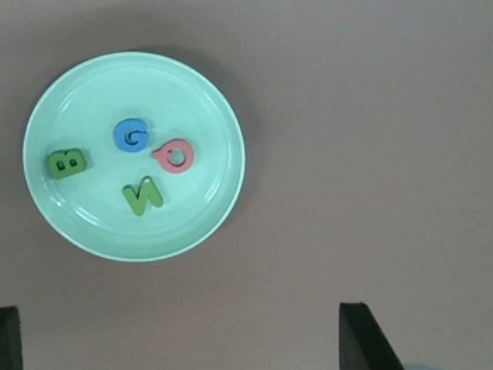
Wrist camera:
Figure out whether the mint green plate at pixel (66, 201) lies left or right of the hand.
left
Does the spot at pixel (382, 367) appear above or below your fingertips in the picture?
below
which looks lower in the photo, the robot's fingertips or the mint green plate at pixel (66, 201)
the robot's fingertips
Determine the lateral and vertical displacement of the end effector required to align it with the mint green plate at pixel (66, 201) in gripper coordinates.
left: 127 mm and down: 59 mm
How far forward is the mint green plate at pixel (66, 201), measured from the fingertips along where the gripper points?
343 mm
